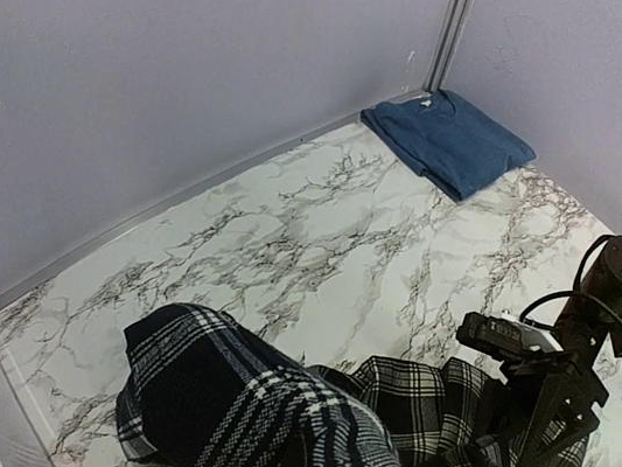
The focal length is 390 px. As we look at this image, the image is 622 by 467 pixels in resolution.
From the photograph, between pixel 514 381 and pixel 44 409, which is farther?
pixel 44 409

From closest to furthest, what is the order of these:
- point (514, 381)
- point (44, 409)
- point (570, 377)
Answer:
point (570, 377) → point (514, 381) → point (44, 409)

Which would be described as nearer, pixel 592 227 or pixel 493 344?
pixel 493 344

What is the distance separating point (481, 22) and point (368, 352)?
2.273 feet

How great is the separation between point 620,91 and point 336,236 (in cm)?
57.6

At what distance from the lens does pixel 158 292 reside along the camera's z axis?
45.0 cm

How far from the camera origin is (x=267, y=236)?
51.9cm

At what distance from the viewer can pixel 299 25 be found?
0.50 meters

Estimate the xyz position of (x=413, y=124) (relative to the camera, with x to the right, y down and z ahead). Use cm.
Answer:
(18.4, -19.7, 67.6)

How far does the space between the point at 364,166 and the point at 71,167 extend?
432 millimetres

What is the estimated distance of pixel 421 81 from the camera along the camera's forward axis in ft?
2.72

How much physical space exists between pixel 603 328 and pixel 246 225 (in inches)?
17.28

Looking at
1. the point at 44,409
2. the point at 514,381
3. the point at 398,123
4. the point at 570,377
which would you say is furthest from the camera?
the point at 398,123

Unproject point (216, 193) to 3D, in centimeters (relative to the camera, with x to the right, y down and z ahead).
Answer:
(-13.7, -5.9, 55.9)

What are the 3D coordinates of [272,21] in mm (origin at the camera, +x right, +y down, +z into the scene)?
(-51, -280, 470)

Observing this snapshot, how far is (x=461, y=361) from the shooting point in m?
0.40

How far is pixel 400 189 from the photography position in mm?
599

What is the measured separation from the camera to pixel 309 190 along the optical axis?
1.899ft

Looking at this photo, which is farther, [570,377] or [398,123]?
[398,123]

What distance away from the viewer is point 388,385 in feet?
1.24

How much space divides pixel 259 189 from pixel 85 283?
277 millimetres

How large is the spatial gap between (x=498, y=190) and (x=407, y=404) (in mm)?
425

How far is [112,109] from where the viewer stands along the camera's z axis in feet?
1.32
